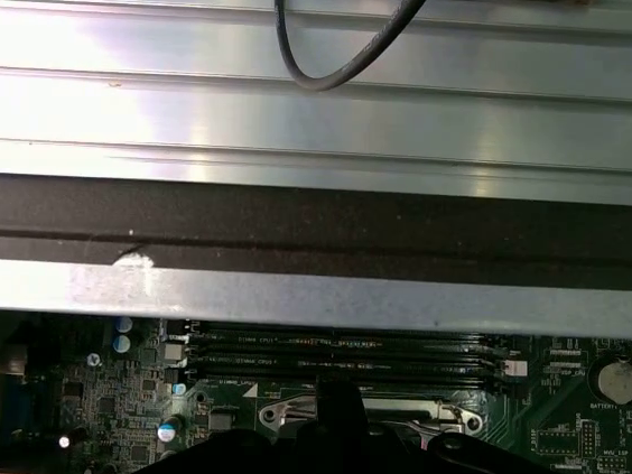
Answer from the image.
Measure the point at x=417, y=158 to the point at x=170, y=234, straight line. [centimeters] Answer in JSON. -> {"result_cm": 20.9}
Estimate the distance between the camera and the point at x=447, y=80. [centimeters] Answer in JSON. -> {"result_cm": 25.1}
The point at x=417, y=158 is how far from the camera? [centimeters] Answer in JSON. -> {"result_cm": 25.0}
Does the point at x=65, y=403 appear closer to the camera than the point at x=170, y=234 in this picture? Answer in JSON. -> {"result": false}
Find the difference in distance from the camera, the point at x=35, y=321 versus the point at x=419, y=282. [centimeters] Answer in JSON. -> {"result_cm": 14.1}
